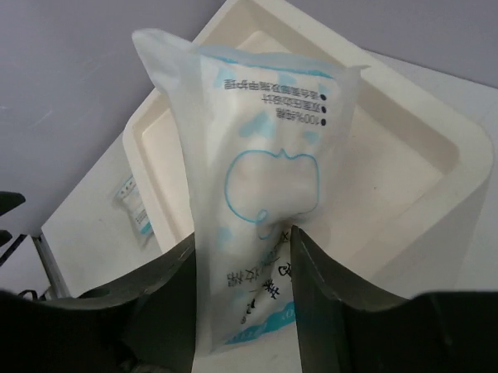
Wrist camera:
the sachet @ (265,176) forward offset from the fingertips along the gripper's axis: 5 mm.
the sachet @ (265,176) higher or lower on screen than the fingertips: Higher.
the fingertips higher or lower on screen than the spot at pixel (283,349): Higher.
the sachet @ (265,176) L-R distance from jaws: 6 mm to the right.
